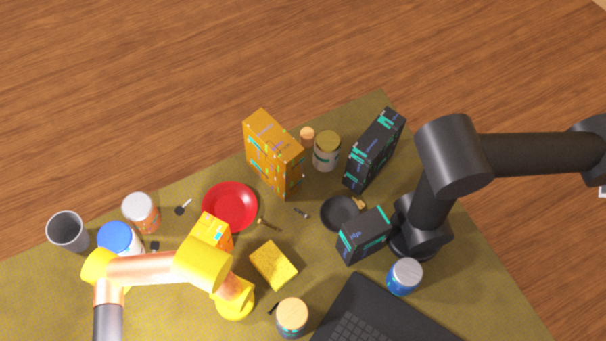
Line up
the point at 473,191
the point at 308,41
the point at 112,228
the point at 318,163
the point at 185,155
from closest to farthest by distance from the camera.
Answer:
1. the point at 473,191
2. the point at 112,228
3. the point at 318,163
4. the point at 185,155
5. the point at 308,41

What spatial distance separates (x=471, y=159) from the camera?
3.286 ft

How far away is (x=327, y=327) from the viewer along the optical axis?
1378mm

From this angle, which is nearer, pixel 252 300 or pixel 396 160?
pixel 252 300

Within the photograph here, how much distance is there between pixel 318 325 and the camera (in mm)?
1381

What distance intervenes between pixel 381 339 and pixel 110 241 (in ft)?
2.140

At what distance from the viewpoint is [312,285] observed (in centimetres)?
143.0

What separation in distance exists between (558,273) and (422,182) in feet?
5.205

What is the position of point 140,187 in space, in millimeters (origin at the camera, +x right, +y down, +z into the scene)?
(-696, 71, 2532)

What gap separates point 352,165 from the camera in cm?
141.8

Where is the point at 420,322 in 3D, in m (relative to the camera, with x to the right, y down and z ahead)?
(0.276, 0.357, 1.391)

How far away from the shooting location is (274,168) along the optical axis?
139.0cm

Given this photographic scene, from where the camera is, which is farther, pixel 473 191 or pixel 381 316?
pixel 381 316

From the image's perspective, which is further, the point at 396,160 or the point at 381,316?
the point at 396,160

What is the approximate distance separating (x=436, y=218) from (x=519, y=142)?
249 mm

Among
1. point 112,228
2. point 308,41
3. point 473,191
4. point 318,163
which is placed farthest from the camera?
point 308,41

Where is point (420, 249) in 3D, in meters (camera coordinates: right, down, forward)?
(0.274, 0.186, 1.385)

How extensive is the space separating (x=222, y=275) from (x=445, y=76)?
2.135m

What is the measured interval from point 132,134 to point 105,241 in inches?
55.20

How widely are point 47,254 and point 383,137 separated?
0.857 m

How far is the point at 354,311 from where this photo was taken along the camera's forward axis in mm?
1395

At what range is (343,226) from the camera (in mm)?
1311

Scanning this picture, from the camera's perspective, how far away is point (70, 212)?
1.374 m
